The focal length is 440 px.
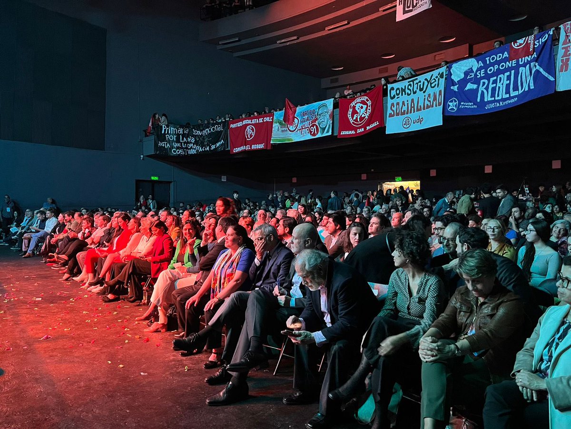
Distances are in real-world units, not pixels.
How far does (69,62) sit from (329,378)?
63.3 feet

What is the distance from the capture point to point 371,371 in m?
2.86

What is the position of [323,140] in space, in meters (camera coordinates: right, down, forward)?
(1.19, -2.29, 13.74)

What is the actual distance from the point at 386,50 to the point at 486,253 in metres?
18.9

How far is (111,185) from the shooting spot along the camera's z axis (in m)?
19.5

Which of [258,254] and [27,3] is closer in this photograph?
[258,254]

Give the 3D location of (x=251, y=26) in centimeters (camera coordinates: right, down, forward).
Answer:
(-151, -823, 1933)

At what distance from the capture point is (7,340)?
4.72m

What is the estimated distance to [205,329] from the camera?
4000 millimetres

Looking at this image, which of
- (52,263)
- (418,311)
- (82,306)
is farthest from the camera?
(52,263)

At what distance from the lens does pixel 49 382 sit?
3625mm

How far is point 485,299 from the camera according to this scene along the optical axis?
2.53 meters

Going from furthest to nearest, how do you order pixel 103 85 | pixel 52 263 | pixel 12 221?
pixel 103 85 → pixel 12 221 → pixel 52 263

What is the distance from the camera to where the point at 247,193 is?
2366 cm

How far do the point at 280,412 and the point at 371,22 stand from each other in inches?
639

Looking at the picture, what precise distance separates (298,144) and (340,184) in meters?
7.00

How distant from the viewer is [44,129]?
1778 cm

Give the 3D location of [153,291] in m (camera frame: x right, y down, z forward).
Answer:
(-1.56, 0.91, 5.22)

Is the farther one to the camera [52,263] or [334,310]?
[52,263]

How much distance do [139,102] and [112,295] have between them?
15602 millimetres

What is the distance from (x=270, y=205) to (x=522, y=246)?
1484cm

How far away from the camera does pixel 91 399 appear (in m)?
3.29

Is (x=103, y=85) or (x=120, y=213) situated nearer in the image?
(x=120, y=213)
